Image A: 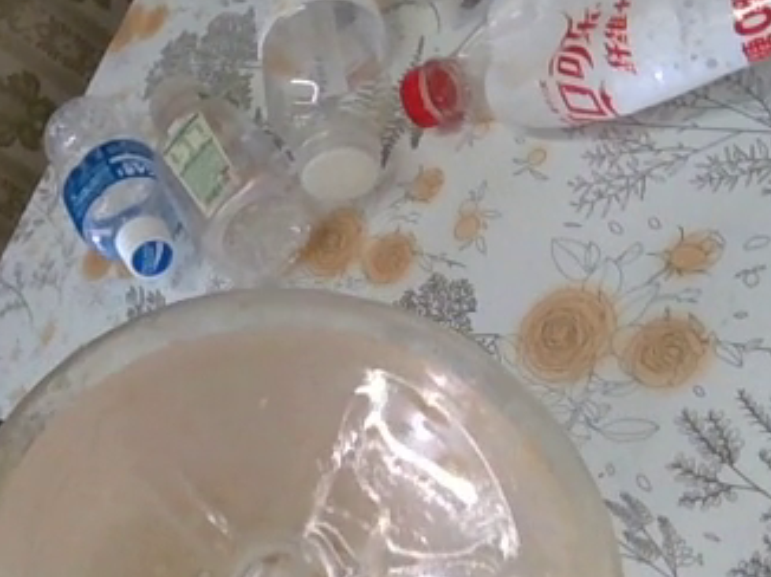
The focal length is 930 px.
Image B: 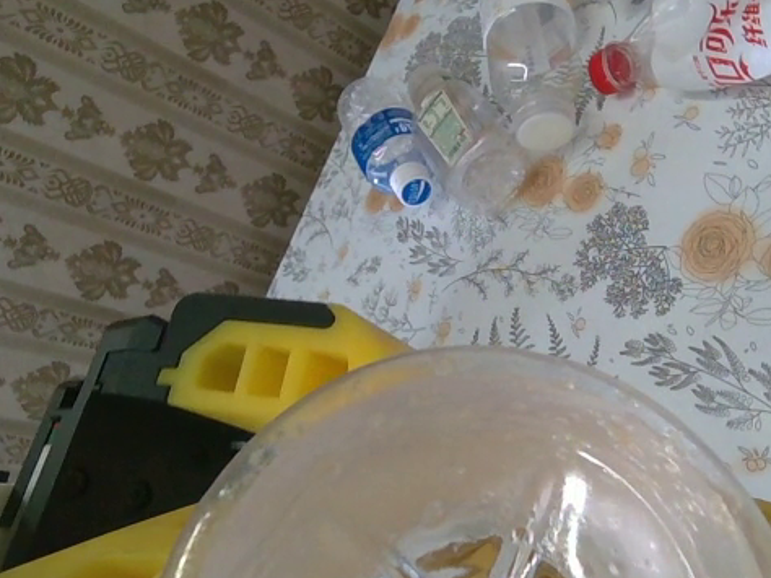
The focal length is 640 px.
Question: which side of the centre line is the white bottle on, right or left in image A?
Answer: left

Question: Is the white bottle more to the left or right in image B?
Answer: right

